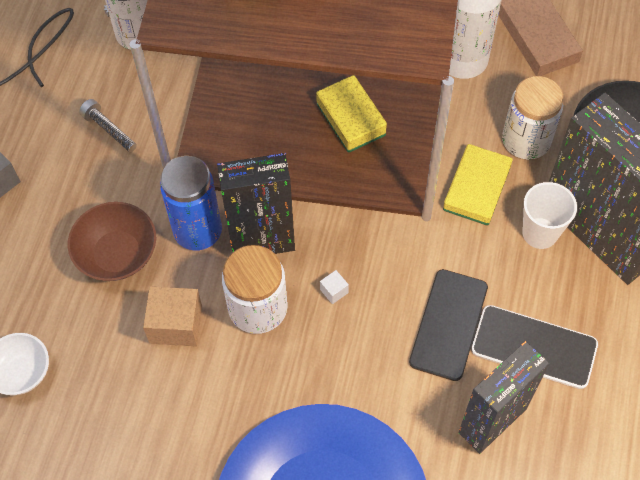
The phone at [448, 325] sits 4.7 feet from the camera.
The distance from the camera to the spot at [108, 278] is 4.7 feet.
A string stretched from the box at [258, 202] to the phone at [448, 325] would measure 1.0 feet.
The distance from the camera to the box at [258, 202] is 4.4 feet.
